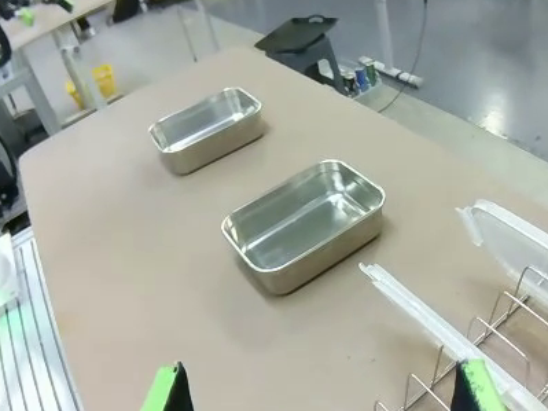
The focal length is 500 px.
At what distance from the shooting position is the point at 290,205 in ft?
2.157

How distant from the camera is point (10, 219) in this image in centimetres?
230.0

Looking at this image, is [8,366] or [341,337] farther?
[8,366]

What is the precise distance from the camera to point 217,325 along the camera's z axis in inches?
22.02

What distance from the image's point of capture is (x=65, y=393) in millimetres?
699

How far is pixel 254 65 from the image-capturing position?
1072mm

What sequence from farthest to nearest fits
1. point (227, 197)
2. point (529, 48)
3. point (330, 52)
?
1. point (529, 48)
2. point (330, 52)
3. point (227, 197)

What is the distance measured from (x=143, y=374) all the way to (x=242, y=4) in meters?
4.361

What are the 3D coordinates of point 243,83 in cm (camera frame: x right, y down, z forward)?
(-6.3, -25.4, 101.8)

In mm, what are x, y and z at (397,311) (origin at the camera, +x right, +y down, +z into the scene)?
(131, 112, 513)

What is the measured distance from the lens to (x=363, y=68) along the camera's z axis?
2648 mm

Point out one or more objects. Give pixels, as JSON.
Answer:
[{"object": "wire rack", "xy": [438, 393]}]

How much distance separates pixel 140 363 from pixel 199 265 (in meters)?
0.153

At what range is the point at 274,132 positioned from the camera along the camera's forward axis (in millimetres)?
844

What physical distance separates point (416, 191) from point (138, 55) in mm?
3808

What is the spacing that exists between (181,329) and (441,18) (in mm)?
3250

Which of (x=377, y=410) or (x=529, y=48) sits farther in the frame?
(x=529, y=48)

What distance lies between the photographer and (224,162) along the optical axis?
2.645 ft
